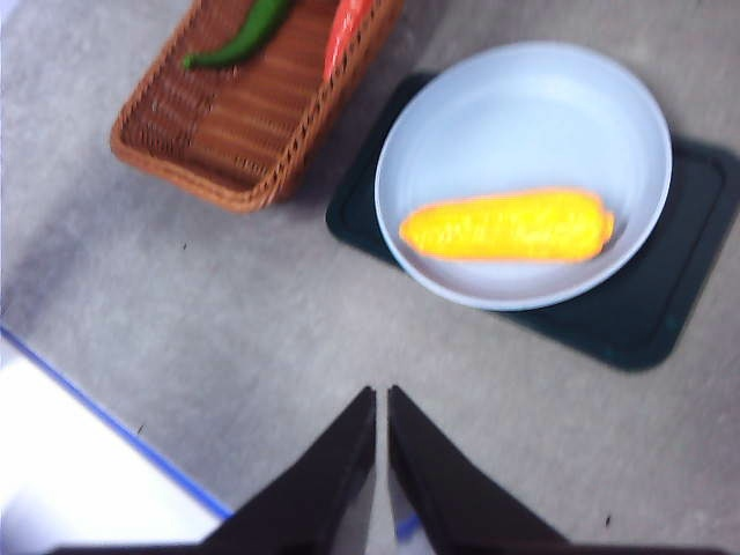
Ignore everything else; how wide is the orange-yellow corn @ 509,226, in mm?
44 millimetres
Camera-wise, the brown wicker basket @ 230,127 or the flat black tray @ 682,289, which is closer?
the flat black tray
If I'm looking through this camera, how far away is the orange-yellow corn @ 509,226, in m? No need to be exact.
0.33 metres
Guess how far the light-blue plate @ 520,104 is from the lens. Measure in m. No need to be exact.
0.40 metres
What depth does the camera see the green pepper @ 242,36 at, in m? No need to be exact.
0.49 metres
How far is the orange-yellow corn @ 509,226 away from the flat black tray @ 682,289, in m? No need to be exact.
0.11 metres
